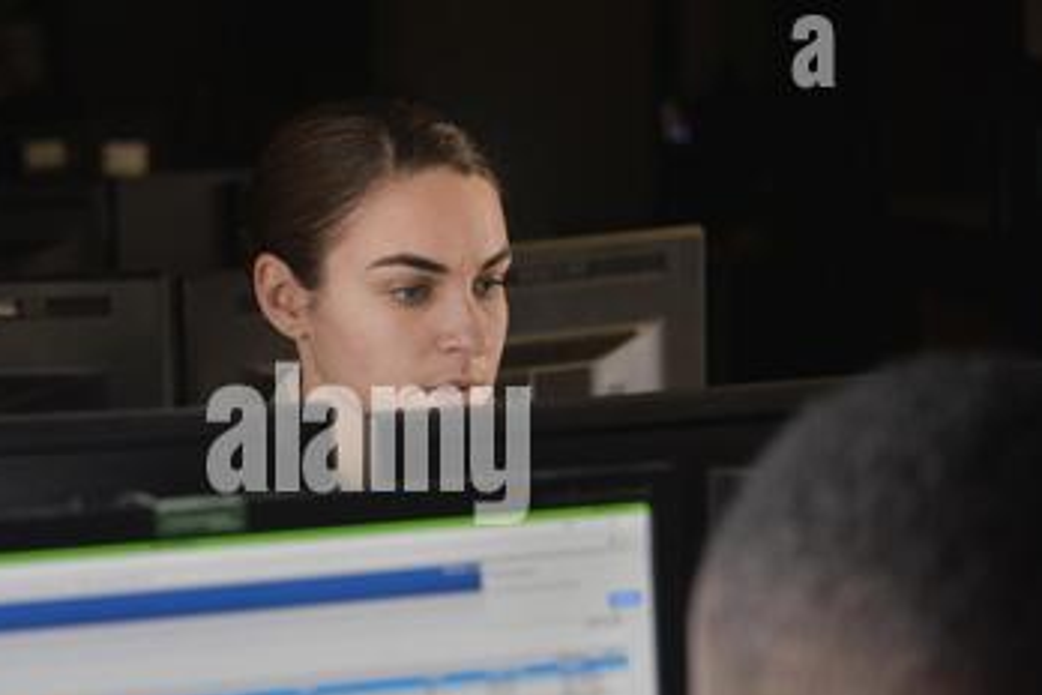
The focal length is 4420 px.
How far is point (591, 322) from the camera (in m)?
4.773
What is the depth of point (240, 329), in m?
4.564
